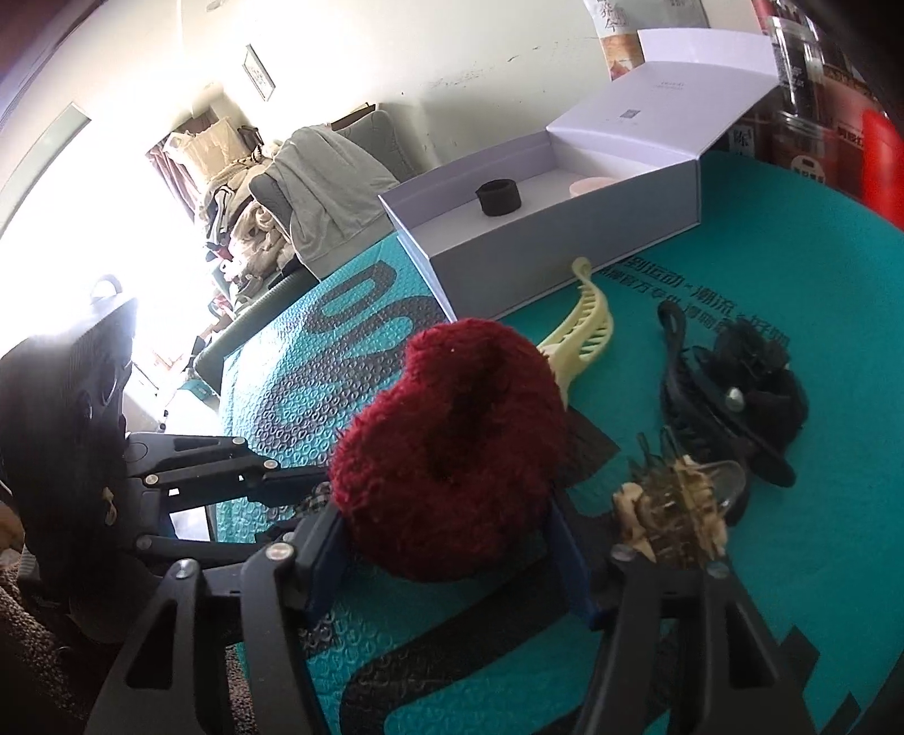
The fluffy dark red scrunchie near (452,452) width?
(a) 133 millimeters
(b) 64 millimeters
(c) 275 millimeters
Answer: b
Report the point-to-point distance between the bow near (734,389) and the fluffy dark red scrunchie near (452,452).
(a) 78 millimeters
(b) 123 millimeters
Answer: b
